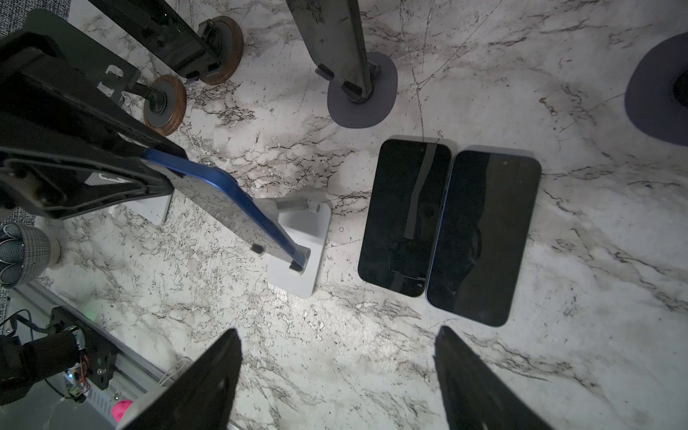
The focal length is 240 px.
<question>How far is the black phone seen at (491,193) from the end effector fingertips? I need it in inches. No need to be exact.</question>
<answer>approx 8 in</answer>
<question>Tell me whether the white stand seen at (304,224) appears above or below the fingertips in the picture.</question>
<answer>In the picture, the white stand seen at (304,224) is above the fingertips.</answer>
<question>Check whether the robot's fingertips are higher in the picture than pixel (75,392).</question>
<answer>Yes.</answer>
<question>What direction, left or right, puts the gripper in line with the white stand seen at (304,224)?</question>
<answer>From what I can see, left.</answer>
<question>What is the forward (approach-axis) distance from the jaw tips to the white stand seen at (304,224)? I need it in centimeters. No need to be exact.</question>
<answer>18 cm more.</answer>
